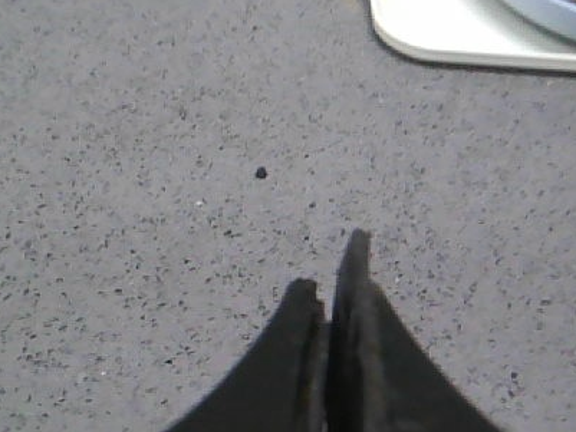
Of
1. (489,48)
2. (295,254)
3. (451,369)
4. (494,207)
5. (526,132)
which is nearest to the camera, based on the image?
(451,369)

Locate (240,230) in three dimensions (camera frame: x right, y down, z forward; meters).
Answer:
(-0.020, 0.006, 0.304)

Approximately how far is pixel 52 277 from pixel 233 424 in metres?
0.22

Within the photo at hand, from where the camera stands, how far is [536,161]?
0.35m

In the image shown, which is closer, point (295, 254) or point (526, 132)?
point (295, 254)

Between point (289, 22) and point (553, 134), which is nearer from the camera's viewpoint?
point (553, 134)

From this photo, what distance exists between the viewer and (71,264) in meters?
0.29

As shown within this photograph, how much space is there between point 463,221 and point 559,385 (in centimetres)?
8.5

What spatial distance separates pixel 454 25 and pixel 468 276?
206 mm

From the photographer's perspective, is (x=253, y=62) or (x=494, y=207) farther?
(x=253, y=62)

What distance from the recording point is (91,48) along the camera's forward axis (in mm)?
389

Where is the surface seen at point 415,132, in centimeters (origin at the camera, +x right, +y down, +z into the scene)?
(6.6, -4.3, 36.0)

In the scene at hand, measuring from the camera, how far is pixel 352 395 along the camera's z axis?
0.10 m

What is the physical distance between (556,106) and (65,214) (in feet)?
0.87

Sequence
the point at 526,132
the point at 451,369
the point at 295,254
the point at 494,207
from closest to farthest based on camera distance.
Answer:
the point at 451,369, the point at 295,254, the point at 494,207, the point at 526,132

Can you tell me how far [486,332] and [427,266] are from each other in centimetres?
3.7

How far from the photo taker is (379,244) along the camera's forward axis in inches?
11.99

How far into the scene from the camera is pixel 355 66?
0.40 meters

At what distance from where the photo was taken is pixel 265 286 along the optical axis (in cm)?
28.5

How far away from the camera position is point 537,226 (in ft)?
1.05

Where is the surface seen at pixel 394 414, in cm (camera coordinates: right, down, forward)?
(1.2, 2.2, 7.8)

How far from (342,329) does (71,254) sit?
199mm

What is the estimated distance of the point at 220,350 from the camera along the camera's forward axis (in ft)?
0.87
